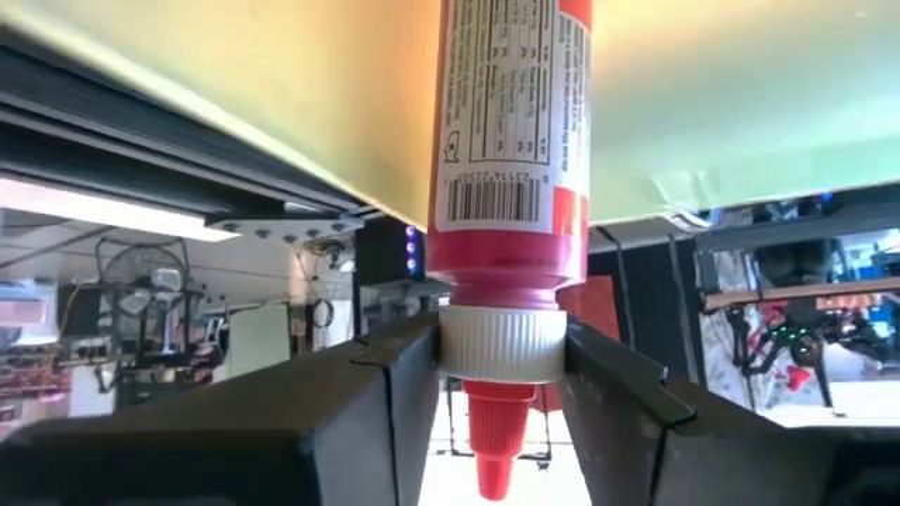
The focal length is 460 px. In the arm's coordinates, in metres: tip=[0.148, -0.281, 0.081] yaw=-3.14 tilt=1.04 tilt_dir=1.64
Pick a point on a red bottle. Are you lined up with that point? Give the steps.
Red bottle: pixel (509, 127)
Spot straight below the gripper: (470, 60)
Gap right in the image: about 0.004 m
Gap up in the image: about 0.024 m (as if seen from straight overhead; perspective puts the point's pixel below the landing spot)
Image right, in the arm's axes = (cos(yaw), sin(yaw)) = (cos(-3.14), sin(-3.14)) = (-1.000, -0.002)
Image up, in the arm's axes = (-sin(yaw), cos(yaw)) = (0.002, -1.000)
Move = gap right * image right + gap up * image up = 0.004 * (-1.000, -0.002) + 0.024 * (0.002, -1.000) = (-0.004, -0.024) m
Goal = tip + move = (0.148, -0.281) + (-0.004, -0.024) = (0.144, -0.305) m
Distance to move = sqrt((-0.004)^2 + (-0.024)^2) = 0.024 m
Lined up (within 0.02 m)? 0.024 >= 0.02, so no
